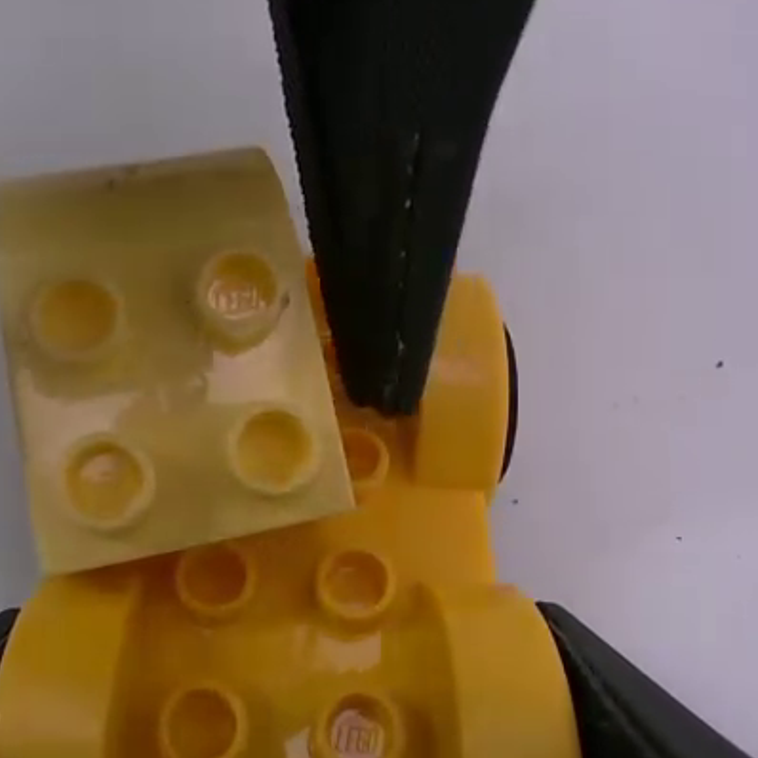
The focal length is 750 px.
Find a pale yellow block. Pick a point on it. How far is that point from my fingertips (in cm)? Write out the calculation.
Where the fingertips would meet: pixel (282, 652), depth ≈ 9.5 cm
Pale yellow block: pixel (151, 412), depth ≈ 7.6 cm
Ahead = object depth - fingertip depth = 7.6 - 9.5 = -1.9 cm
Right of the fingertips ≈ -1.3 cm
Down from the fingertips ≈ -3.1 cm
Distance = √(ahead² + right² + down²) = √((-1.9)² + (-1.3)² + (-3.1)²) = 3.9 cm
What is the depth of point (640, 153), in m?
0.160
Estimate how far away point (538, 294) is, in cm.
13.8
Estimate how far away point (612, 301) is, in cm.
13.8
